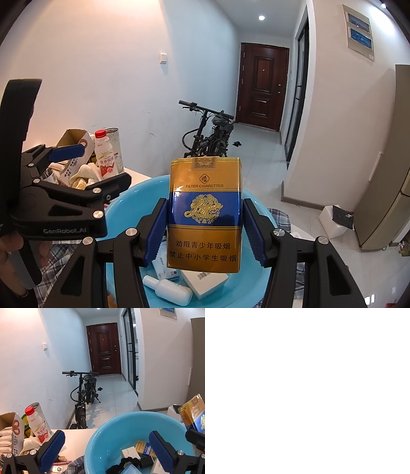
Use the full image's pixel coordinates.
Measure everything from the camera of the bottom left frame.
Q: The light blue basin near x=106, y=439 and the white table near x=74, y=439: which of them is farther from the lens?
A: Looks like the white table.
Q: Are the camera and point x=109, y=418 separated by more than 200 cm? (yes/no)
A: no
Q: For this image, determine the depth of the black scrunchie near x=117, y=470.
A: Depth: 20.1 cm.
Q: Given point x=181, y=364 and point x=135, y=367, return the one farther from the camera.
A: It's point x=135, y=367.
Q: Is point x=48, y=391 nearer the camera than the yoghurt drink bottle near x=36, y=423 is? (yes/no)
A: no
